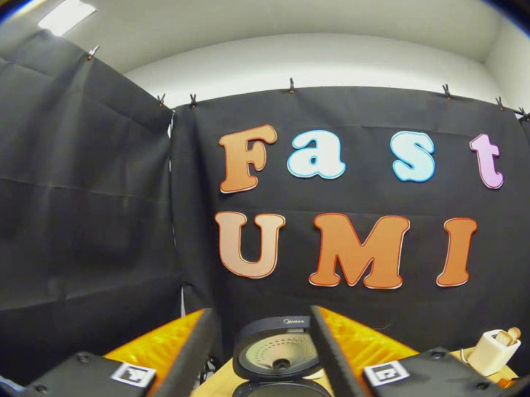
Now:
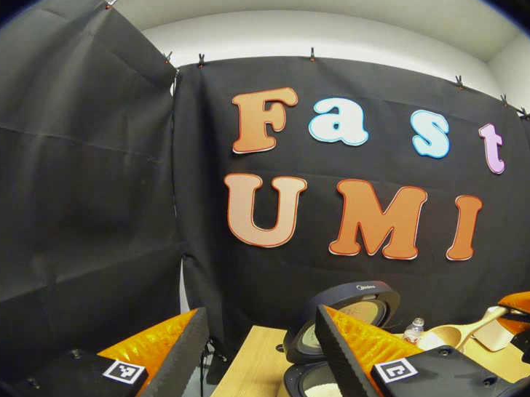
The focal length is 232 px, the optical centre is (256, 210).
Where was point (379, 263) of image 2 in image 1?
[361, 293]
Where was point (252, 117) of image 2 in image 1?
[236, 157]
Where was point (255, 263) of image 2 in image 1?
[246, 292]
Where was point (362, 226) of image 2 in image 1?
[340, 258]
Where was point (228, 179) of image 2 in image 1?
[218, 217]
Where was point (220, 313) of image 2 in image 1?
[220, 334]
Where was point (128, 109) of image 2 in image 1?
[125, 157]
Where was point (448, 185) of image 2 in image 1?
[434, 209]
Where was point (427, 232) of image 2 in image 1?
[412, 260]
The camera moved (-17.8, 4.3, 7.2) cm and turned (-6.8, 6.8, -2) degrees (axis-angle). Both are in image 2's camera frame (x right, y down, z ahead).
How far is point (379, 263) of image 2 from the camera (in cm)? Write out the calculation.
Same point in image 1: (361, 293)
Lens distortion: too large to triangulate
Depth by eye ≈ 77.6 cm
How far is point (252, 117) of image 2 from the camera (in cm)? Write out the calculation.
Same point in image 1: (236, 157)
Lens distortion: too large to triangulate
Depth by eye ≈ 91.2 cm
